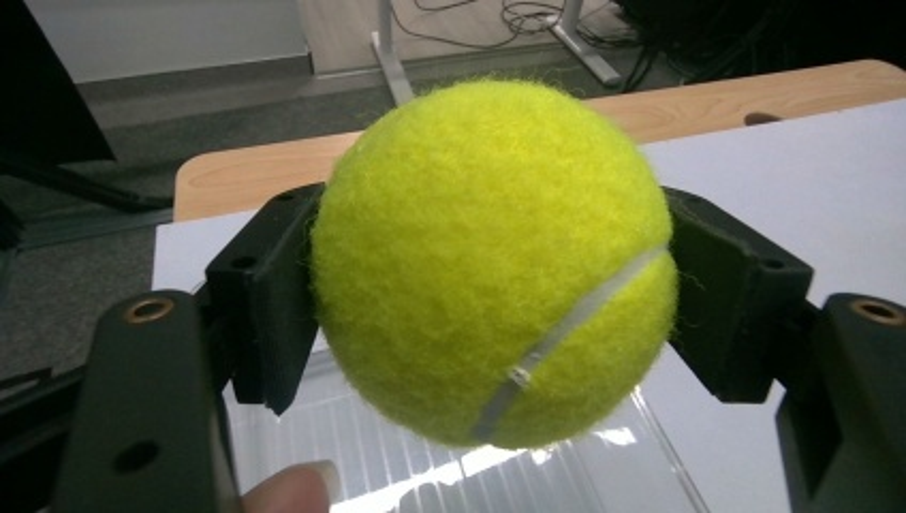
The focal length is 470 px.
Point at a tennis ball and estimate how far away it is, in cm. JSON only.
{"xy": [494, 272], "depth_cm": 7.1}
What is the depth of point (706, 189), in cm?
36.3
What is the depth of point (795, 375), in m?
0.076
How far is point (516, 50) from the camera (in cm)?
189.7
